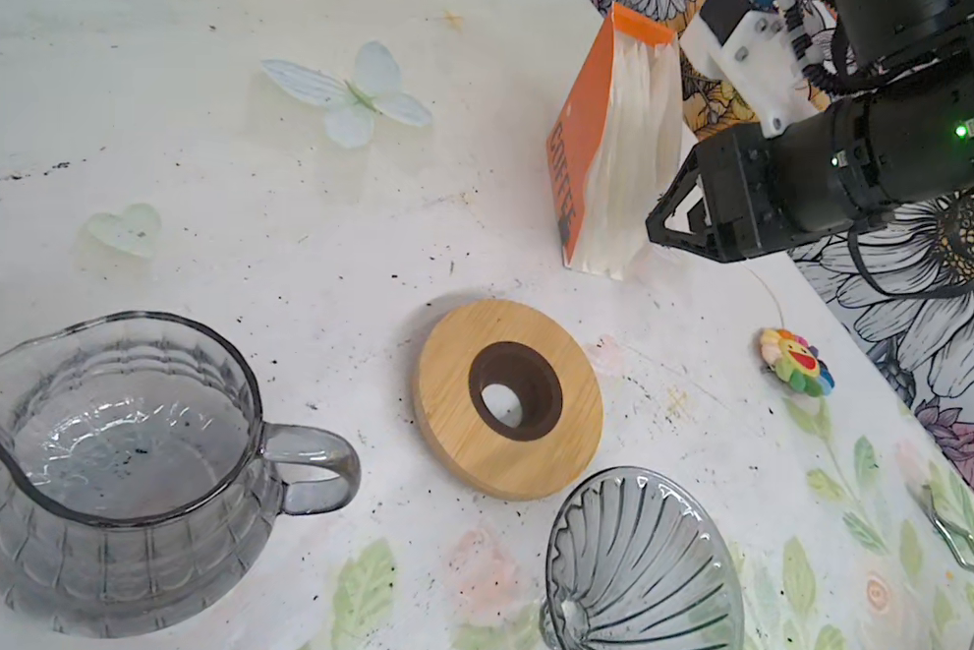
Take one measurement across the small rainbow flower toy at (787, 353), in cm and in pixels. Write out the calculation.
Physical size: about 7.1 cm
Edge pixels: (765, 331), (827, 393)
Size in pixels = sqrt((827 - 765)^2 + (393 - 331)^2) = 88 px
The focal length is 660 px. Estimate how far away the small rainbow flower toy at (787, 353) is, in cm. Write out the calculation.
Depth = focal length * physical size / size in pixels = 660 * 7.1 / 88 = 53.2 cm
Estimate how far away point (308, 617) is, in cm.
31.2
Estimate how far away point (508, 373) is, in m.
0.411
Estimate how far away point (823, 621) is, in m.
0.465
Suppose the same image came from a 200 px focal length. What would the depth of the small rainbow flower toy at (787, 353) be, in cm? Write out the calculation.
Depth = focal length * physical size / size in pixels = 200 * 7.1 / 88 = 16.1 cm
